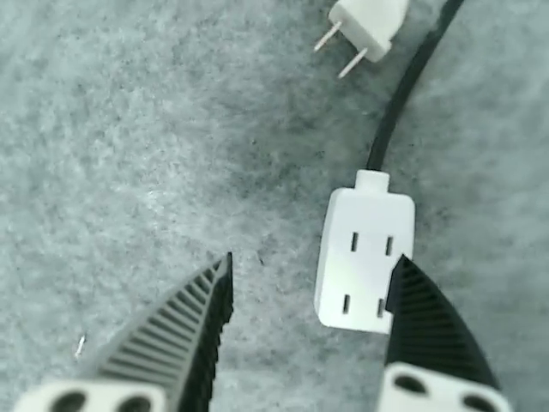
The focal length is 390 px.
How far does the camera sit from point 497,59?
14.0 centimetres

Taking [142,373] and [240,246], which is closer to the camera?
[142,373]

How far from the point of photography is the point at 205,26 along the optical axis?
5.67 inches

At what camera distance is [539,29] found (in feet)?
0.453

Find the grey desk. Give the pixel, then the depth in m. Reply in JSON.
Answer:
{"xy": [129, 129], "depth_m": 0.150}

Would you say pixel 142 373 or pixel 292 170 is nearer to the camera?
pixel 142 373

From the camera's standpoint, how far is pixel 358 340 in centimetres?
15.7

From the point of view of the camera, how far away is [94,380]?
7.4 centimetres

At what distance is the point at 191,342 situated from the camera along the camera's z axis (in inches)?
3.37

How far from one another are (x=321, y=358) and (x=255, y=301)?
3.6 centimetres

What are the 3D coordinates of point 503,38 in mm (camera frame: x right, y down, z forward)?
(83, -60, 139)

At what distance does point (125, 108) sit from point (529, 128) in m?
0.152

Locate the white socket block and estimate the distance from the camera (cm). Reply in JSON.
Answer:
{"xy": [364, 258], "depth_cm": 13.2}

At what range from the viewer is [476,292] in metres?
0.152

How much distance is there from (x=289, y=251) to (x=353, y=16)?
8.7 cm

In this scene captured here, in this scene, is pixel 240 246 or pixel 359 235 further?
pixel 240 246

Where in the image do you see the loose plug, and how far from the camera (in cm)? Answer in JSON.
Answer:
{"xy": [364, 26], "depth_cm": 13.0}

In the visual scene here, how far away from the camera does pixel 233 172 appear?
0.151 meters

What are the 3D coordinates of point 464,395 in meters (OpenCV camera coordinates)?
(0.035, 0.034, 0.070)

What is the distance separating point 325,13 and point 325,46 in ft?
0.038
